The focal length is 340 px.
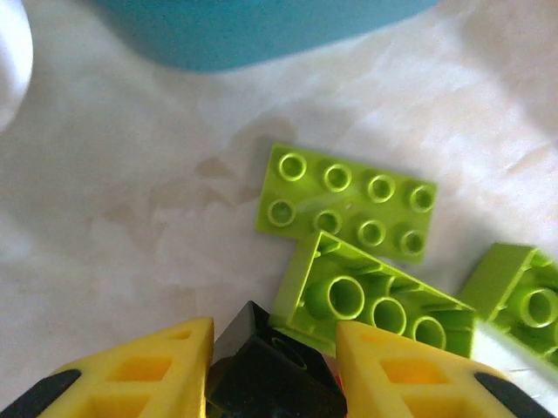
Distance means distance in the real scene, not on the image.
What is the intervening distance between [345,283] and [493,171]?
83mm

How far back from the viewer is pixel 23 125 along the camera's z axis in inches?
4.71

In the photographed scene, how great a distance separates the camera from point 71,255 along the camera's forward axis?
0.397 ft

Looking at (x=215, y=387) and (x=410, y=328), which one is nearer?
(x=215, y=387)

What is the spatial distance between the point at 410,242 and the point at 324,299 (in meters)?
0.042

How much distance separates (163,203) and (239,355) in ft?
0.216

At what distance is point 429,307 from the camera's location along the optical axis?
0.401 feet

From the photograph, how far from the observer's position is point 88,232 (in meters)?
0.122

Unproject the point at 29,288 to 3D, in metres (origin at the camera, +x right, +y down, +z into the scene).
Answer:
(-0.086, 0.027, 0.119)

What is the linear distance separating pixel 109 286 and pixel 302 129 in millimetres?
91

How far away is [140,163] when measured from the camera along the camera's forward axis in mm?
124

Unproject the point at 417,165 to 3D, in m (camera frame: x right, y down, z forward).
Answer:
(0.057, -0.019, 0.135)

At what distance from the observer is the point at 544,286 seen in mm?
120

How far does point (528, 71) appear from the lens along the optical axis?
14.1cm

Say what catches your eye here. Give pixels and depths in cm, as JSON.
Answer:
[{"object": "upturned lime brick", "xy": [375, 305], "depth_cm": 11.1}, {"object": "lime plate", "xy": [349, 201], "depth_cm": 12.1}, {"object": "black brick", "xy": [261, 370], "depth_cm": 8.0}]

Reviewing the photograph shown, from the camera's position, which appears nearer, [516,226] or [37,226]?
[37,226]

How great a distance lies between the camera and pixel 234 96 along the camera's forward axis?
128 mm

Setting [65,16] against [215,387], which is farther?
[65,16]
